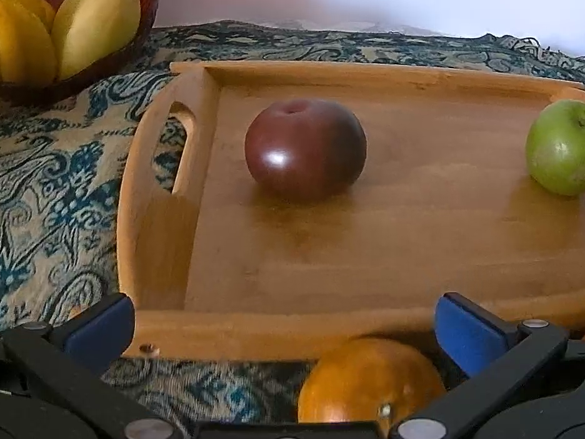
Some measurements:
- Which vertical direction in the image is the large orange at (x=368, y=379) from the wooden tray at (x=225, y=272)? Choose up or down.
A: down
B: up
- A
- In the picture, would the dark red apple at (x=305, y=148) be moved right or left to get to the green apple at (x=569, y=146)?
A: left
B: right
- B
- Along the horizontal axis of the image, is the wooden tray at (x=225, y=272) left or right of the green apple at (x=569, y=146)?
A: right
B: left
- B
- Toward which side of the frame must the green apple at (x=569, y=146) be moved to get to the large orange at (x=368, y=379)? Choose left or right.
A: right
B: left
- B
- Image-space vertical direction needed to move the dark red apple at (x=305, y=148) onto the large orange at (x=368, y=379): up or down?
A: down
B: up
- A
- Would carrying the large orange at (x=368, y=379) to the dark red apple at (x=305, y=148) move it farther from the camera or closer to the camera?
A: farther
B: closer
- A
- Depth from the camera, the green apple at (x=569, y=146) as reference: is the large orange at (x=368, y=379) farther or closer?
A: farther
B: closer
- B
